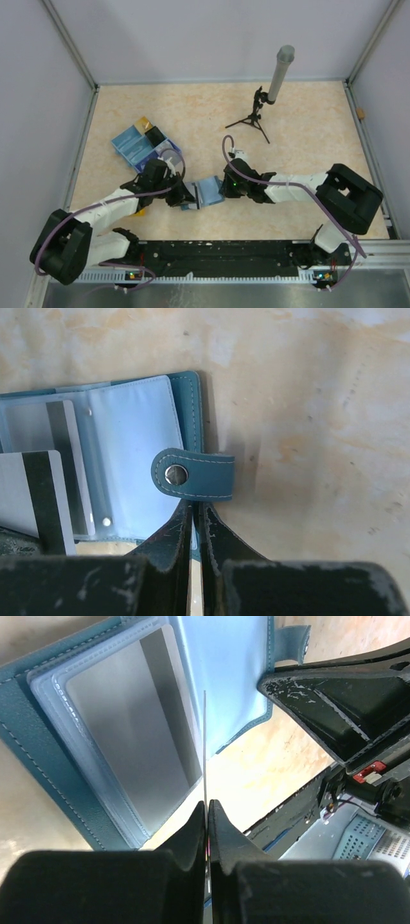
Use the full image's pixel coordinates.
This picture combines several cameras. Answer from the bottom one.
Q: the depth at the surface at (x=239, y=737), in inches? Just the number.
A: 8.4
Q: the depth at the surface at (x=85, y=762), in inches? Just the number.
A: 3.9
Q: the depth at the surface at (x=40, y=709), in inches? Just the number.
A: 3.3
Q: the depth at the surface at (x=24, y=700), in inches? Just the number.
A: 3.3
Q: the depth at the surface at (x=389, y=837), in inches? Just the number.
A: 30.2
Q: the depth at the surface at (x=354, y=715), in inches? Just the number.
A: 6.9
